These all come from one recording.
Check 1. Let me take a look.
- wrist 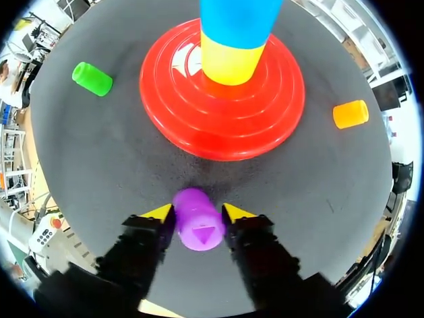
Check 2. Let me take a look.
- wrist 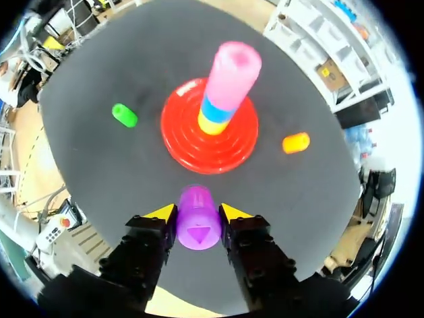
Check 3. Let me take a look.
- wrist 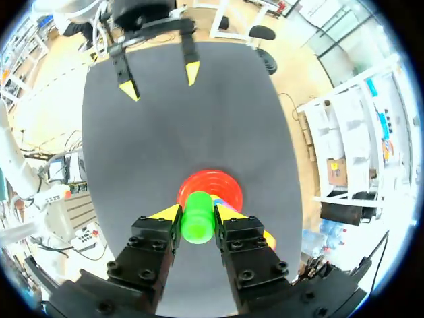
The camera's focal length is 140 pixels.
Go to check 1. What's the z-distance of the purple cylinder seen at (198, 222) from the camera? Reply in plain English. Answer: The z-distance from the camera to the purple cylinder seen at (198, 222) is 8.0 cm.
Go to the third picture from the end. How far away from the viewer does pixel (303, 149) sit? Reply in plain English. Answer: Measured from the camera, pixel (303, 149) is 13.6 cm away.
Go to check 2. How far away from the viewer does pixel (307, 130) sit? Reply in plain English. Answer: The picture puts pixel (307, 130) at a depth of 28.5 cm.
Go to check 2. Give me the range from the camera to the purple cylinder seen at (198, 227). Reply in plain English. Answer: The purple cylinder seen at (198, 227) is at a depth of 7.8 cm.
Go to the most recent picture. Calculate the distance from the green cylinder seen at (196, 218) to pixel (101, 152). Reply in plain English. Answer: The vector from the green cylinder seen at (196, 218) to pixel (101, 152) has a length of 37.2 cm.
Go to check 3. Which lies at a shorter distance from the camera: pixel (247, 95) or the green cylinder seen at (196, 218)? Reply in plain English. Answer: Pixel (247, 95) and the green cylinder seen at (196, 218) differ in depth, and the closer of them is the green cylinder seen at (196, 218).
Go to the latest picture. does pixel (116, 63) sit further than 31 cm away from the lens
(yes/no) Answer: No.
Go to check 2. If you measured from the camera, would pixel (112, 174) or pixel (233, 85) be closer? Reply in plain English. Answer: Weighing pixel (112, 174) against pixel (233, 85) for camera distance, the nearer is pixel (233, 85).
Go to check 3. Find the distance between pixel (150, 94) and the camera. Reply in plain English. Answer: Measured from the camera, pixel (150, 94) is 34.9 cm away.
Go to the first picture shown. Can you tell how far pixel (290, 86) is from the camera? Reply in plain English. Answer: The camera sees pixel (290, 86) at a depth of 11.1 cm.
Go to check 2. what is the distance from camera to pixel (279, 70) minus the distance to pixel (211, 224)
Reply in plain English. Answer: The range offset of pixel (279, 70) beyond pixel (211, 224) is 20.3 cm.
